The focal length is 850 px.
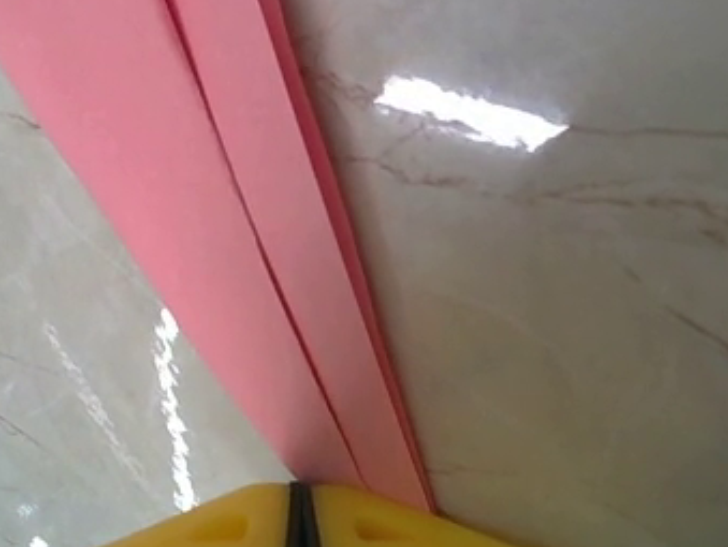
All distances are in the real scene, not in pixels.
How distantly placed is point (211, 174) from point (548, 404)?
36 mm

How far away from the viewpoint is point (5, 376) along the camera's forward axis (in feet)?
0.437

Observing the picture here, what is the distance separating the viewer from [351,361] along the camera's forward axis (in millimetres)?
79

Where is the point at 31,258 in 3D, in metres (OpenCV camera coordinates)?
(-0.045, -0.002, 0.110)

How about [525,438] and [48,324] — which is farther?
[48,324]

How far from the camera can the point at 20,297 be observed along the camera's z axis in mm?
117

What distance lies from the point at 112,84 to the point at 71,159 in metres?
0.015

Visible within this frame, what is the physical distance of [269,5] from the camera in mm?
66

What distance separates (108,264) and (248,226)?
29 millimetres

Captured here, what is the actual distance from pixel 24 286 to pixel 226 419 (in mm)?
38

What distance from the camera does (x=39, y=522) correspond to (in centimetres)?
15.5

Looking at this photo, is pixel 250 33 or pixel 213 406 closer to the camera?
pixel 250 33

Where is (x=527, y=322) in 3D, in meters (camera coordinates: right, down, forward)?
(0.012, 0.004, 0.067)

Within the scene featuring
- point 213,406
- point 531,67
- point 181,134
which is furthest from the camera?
point 213,406

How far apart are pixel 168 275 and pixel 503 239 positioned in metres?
0.041

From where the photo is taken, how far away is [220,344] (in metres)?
0.091

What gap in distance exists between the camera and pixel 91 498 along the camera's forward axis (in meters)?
0.135

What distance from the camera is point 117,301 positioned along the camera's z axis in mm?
102

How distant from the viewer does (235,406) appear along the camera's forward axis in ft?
0.318

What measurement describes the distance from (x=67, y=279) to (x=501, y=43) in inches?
2.80

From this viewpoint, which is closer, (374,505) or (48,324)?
(374,505)

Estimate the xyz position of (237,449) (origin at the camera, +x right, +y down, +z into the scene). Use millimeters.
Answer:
(-15, 21, 101)

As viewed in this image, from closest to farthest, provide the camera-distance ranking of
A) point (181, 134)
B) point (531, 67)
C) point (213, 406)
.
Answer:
point (531, 67) < point (181, 134) < point (213, 406)
